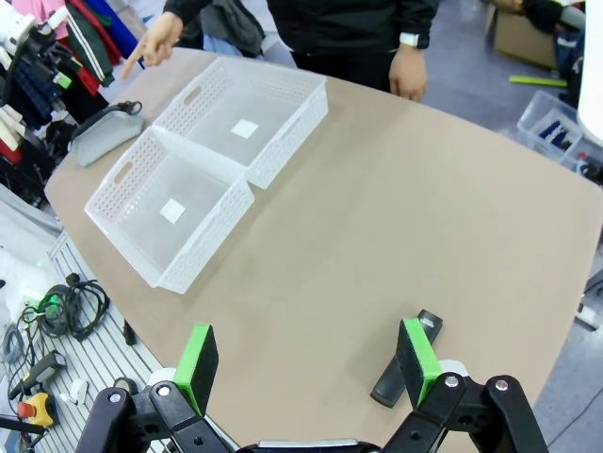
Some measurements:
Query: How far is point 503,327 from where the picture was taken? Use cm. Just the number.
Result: 36.4
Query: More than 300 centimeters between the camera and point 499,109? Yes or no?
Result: no
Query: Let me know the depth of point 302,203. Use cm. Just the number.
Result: 52.5
